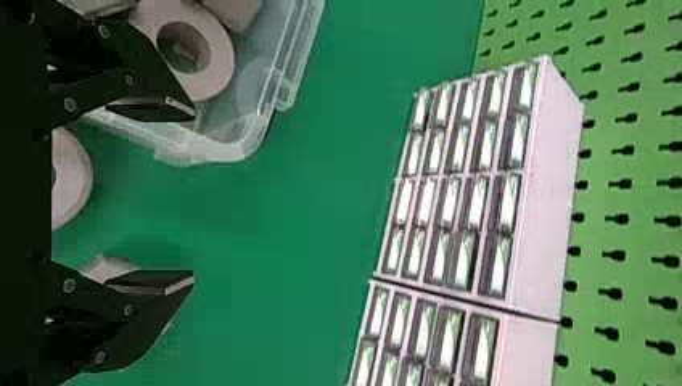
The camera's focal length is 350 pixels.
(1) checking depth order, the surface at (x=242, y=177) or the surface at (x=113, y=264) nearer the camera?
a) the surface at (x=242, y=177)
b) the surface at (x=113, y=264)
Solution: b) the surface at (x=113, y=264)
(2) Which is nearer to us in this shot, the surface at (x=491, y=353) or the surface at (x=356, y=269)?
a) the surface at (x=356, y=269)
b) the surface at (x=491, y=353)
Solution: b) the surface at (x=491, y=353)
(3) The surface at (x=509, y=354) and the surface at (x=562, y=106): which one is nearer to the camera?
a) the surface at (x=562, y=106)
b) the surface at (x=509, y=354)
Solution: b) the surface at (x=509, y=354)
(4) Would the surface at (x=291, y=227) be more than 30 cm from the camera in this shot?
a) No
b) Yes
Solution: b) Yes
(5) Calculate the distance from the surface at (x=356, y=269) to the surface at (x=242, y=177).
a) 15 cm
b) 10 cm
c) 34 cm
d) 23 cm
Solution: d) 23 cm
(6) Based on this photo, what's the distance between the surface at (x=562, y=106) and the surface at (x=491, y=353)?
a) 60 cm
b) 102 cm
c) 35 cm
Solution: c) 35 cm
